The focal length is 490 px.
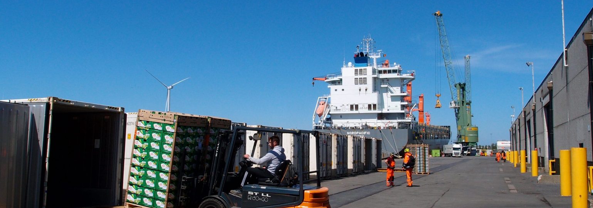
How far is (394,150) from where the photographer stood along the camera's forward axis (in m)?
59.5

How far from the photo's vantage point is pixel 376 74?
2380 inches

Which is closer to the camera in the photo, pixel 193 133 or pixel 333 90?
pixel 193 133

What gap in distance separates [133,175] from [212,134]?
1.84 meters

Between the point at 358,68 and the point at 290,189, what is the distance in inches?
2065

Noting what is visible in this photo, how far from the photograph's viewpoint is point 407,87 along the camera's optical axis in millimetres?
69901

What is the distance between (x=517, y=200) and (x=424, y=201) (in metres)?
2.86

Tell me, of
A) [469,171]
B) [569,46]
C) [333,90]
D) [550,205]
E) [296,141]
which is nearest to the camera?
[550,205]

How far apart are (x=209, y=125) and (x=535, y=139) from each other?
83.9 feet

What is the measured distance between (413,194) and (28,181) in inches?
469

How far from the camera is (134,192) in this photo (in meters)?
10.1

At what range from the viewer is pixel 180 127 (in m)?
9.82

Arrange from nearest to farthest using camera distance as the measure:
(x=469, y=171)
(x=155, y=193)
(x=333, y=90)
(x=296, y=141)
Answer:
(x=155, y=193) < (x=296, y=141) < (x=469, y=171) < (x=333, y=90)

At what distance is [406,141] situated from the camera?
57191 mm

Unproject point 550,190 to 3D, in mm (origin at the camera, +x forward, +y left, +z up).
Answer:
(17096, -8924, -3042)

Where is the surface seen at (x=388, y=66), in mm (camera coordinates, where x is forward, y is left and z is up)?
(64466, -12131, 4894)

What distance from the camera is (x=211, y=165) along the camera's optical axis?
30.4ft

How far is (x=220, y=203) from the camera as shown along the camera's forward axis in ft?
28.6

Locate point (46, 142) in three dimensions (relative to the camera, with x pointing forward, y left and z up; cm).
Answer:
(909, 467, -73)

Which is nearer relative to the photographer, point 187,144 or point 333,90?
point 187,144

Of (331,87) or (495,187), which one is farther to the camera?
(331,87)

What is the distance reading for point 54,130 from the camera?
1223 centimetres

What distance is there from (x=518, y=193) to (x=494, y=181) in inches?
232
